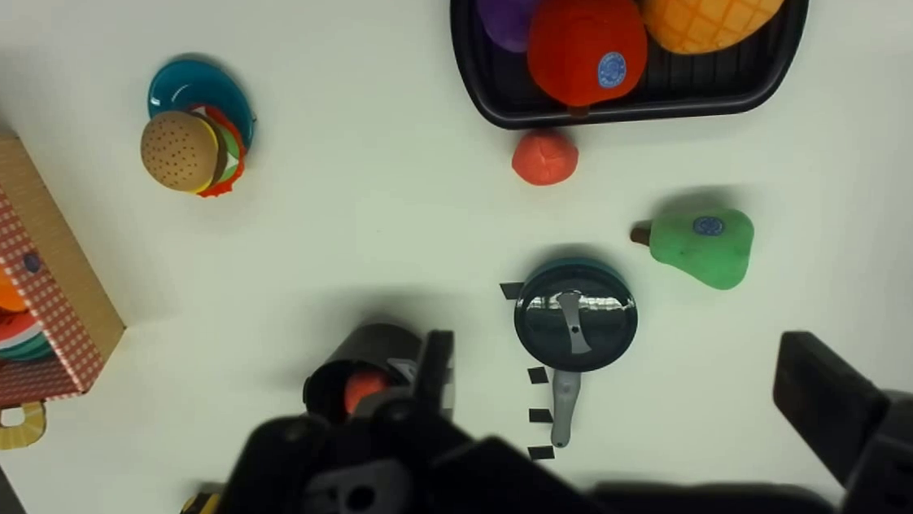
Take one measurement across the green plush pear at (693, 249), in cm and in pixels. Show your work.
Physical span ≈ 7.9 cm
Edges: (649, 249), (750, 249)
Span in the image = 750 - 649 = 101 px
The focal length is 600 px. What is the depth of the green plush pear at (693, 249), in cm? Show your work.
Distance = focal length × physical span / span in the image = 600 × 7.9 / 101 = 46.9 cm
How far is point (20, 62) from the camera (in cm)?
54.2
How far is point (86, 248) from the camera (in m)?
0.619
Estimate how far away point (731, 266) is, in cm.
47.9
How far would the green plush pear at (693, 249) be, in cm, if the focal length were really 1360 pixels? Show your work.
Distance = focal length × physical span / span in the image = 1360 × 7.9 / 101 = 106.4 cm
